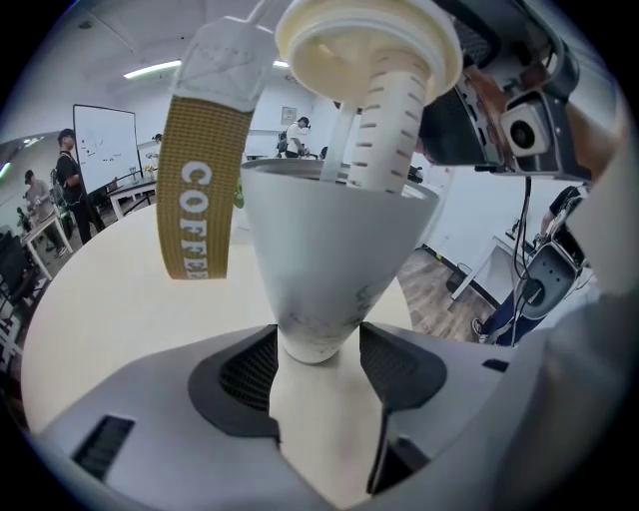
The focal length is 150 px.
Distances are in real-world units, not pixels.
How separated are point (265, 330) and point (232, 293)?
0.421 feet

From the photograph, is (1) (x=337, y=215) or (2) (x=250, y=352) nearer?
(1) (x=337, y=215)

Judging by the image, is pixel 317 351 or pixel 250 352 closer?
pixel 250 352

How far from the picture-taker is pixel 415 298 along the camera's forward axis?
121.3 centimetres

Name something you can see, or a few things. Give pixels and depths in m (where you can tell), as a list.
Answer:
- grey bottle (334,251): 0.049 m
- ribbed tube (388,121)
- cream lid (364,45)
- tan strap (205,191)

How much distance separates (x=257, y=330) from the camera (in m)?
0.095

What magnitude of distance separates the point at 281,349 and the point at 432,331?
1346 millimetres

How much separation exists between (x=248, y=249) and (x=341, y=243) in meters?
0.274

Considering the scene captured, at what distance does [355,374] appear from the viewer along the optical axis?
129 mm

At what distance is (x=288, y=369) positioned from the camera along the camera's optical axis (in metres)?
0.128

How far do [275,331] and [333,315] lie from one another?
53 millimetres

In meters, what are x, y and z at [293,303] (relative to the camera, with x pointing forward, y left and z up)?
(0.077, 0.014, -0.027)

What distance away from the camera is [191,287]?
18.5 centimetres

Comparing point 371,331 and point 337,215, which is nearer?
point 337,215

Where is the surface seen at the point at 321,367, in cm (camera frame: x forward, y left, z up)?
(13.3, -0.3, -11.8)

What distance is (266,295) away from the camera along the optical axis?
200 millimetres

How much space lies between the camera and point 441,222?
1702mm

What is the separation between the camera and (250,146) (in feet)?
11.354
